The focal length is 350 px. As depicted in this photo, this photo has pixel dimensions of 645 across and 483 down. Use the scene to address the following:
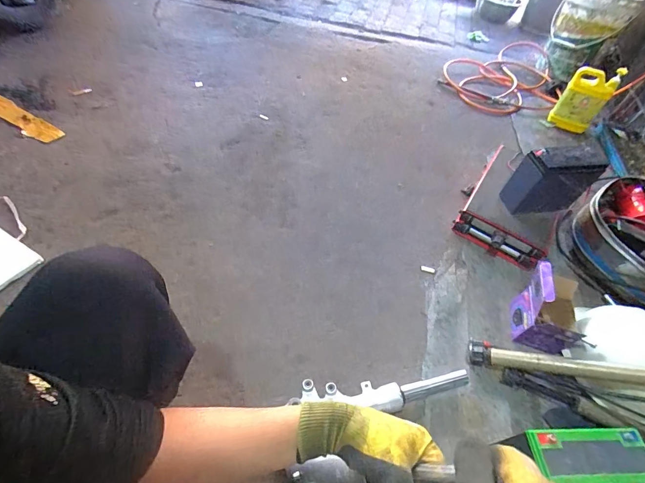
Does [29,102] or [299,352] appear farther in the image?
[29,102]

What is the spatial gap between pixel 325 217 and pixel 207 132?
53.2 centimetres

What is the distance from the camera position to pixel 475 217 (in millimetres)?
922

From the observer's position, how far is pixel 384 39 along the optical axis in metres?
1.761

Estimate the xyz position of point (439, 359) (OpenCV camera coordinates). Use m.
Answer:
(0.259, 0.260, 0.765)

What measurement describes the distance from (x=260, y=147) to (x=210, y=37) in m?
0.952

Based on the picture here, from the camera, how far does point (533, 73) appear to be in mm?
1717

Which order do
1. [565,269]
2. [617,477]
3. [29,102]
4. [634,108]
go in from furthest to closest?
[634,108]
[29,102]
[565,269]
[617,477]

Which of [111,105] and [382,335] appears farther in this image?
[111,105]

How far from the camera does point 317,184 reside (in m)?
1.070

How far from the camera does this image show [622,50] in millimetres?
1536

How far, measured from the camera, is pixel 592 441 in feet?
1.763

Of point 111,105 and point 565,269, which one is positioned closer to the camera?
point 565,269

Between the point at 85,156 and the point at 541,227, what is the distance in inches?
53.95

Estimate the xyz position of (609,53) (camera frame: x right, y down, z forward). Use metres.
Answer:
(1.327, -0.871, 1.536)

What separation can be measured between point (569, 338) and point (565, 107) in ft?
3.327

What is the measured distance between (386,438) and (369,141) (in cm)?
102.3

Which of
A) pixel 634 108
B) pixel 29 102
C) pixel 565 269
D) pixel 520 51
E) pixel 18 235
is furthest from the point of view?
pixel 520 51

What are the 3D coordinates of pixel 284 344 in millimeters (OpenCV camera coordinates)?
(-82, 221, 762)

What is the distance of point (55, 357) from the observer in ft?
1.149

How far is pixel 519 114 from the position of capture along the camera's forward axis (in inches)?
55.10

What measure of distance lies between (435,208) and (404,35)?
1.258 meters

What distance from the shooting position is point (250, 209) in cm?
96.7
